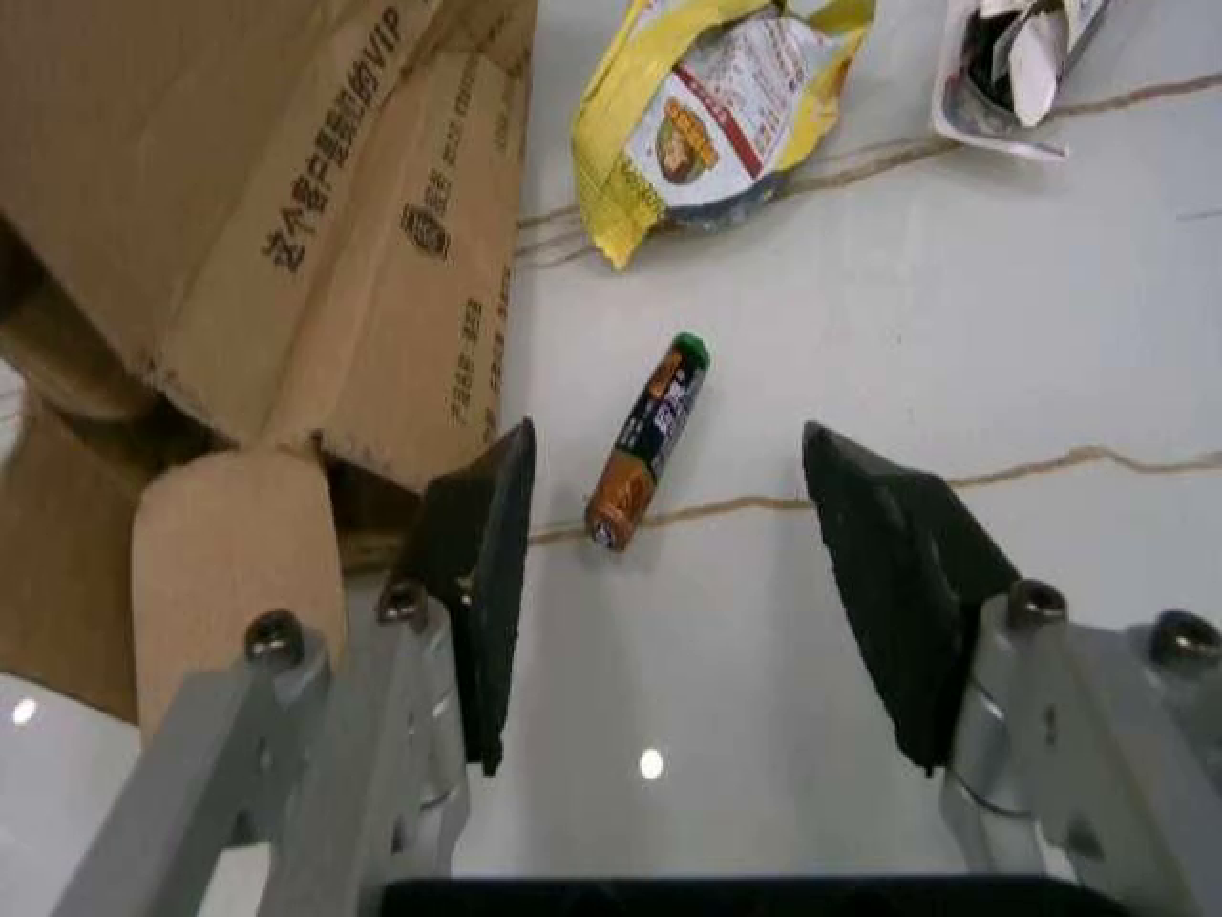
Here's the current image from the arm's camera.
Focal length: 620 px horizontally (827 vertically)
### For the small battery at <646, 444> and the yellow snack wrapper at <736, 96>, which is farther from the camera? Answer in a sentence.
Between the yellow snack wrapper at <736, 96> and the small battery at <646, 444>, the one that lies farther from the camera is the yellow snack wrapper.

